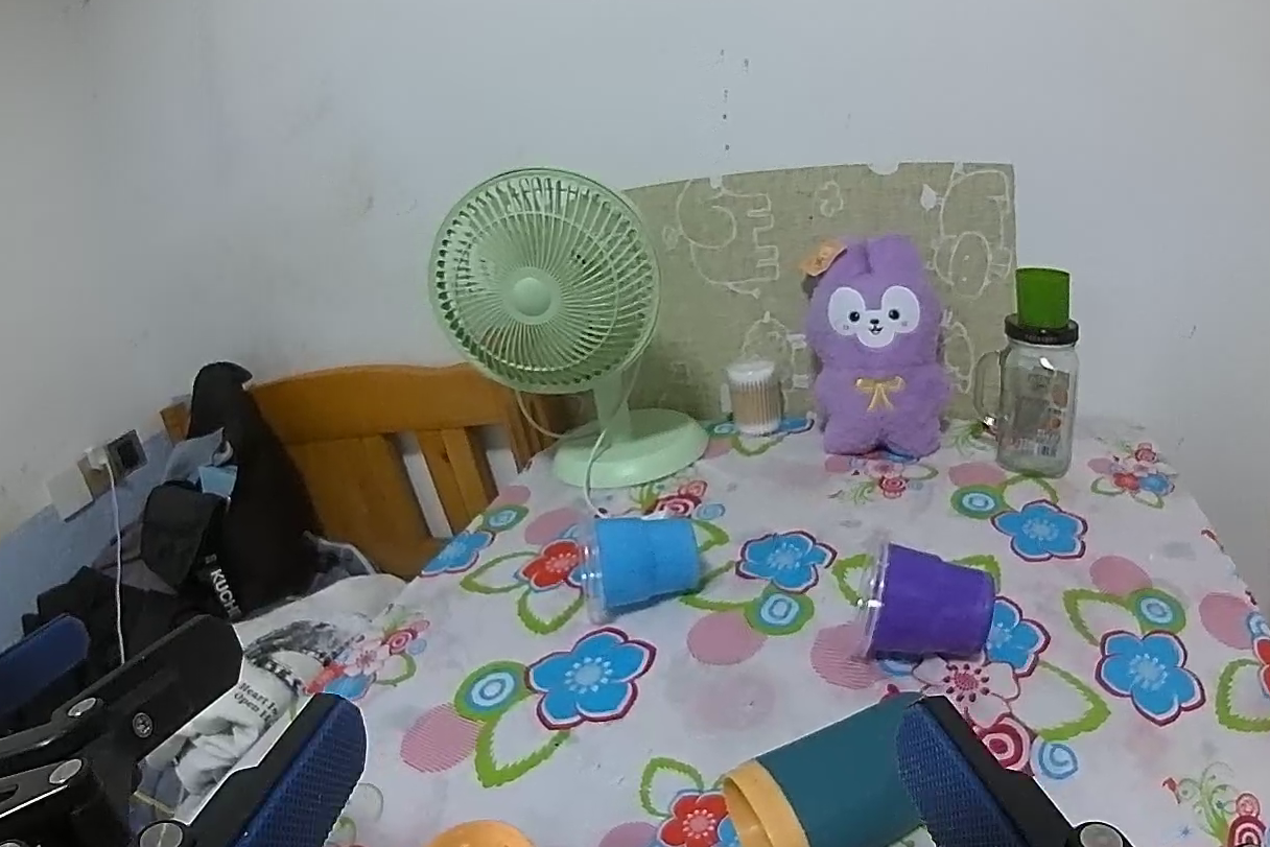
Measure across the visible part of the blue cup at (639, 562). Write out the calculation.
Actual span ≈ 6.6 cm
Opposite edges: (624, 516), (653, 603)
Span in the image = √((653 − 624)² + (603 − 516)²) = 92 px
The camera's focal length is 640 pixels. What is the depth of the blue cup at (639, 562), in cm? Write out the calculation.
Depth = focal length × actual span ÷ span in the image = 640 × 6.6 ÷ 92 = 45.9 cm
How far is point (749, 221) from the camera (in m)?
0.633
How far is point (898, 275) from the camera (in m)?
0.562
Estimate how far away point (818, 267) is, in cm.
59.9
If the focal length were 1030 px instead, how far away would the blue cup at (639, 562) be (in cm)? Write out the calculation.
Depth = focal length × actual span ÷ span in the image = 1030 × 6.6 ÷ 92 = 73.9 cm
